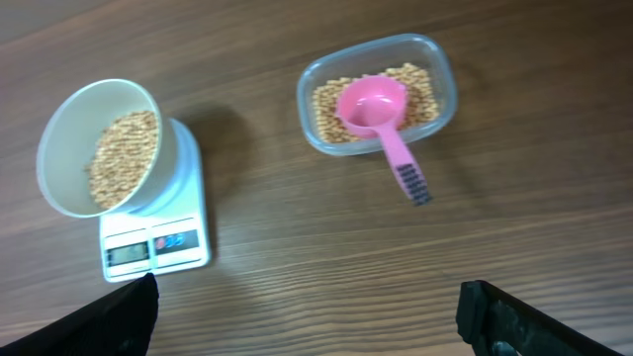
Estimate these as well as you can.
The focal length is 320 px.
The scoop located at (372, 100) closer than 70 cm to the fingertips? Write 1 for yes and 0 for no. 1
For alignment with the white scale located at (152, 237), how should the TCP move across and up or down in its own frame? To line the gripper up with the white scale located at (152, 237) in its own frame, it should move 21.1 cm left and 17.3 cm down.
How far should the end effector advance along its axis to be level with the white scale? 27.2 cm more.
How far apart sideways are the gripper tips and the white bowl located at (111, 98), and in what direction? Maybe 26.1 cm left.
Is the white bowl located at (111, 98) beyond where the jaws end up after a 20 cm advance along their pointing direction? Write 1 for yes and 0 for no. 1
